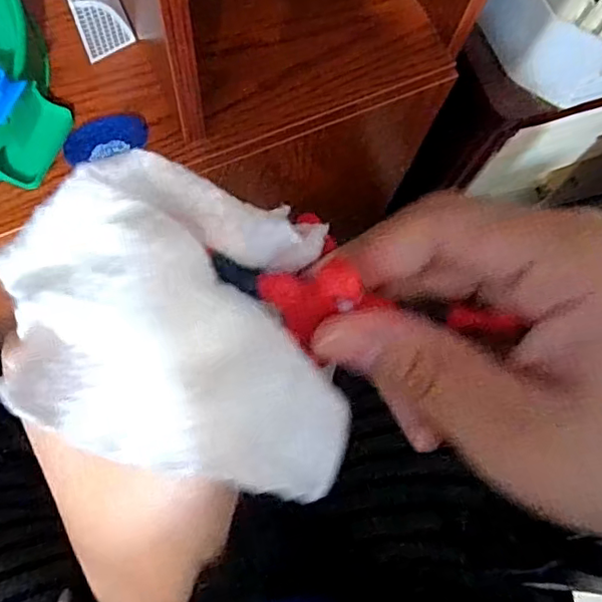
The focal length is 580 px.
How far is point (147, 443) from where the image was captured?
117mm

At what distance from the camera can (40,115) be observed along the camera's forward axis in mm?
476

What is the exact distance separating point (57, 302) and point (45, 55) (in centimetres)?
47.1

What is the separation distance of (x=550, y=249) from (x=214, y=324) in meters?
0.075

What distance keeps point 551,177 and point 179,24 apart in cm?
73.4

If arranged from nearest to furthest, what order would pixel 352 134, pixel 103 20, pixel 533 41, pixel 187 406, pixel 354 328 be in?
pixel 187 406 < pixel 354 328 < pixel 103 20 < pixel 533 41 < pixel 352 134

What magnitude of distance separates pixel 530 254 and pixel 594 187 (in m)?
1.104

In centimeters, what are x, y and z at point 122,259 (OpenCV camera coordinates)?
(-3.9, -0.9, 12.5)

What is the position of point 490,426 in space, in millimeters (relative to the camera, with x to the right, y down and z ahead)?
(44, 29, 139)

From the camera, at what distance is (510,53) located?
58.4 centimetres

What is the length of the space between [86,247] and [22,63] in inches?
16.13

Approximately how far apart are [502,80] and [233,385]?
1.891 ft

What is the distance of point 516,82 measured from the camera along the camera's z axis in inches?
23.49

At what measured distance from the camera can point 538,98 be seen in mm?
592

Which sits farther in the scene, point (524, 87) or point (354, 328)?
point (524, 87)

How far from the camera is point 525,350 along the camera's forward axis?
14.0 cm

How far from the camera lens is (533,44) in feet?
1.820

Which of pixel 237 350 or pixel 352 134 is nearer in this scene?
pixel 237 350

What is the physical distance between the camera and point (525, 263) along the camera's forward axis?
13.1 cm

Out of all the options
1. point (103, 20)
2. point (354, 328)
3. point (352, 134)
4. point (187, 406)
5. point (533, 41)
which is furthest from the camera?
point (352, 134)

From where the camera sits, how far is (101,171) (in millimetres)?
132

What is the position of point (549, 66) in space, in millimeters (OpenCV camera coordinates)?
(244, -230, 559)

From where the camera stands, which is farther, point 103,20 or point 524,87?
point 524,87
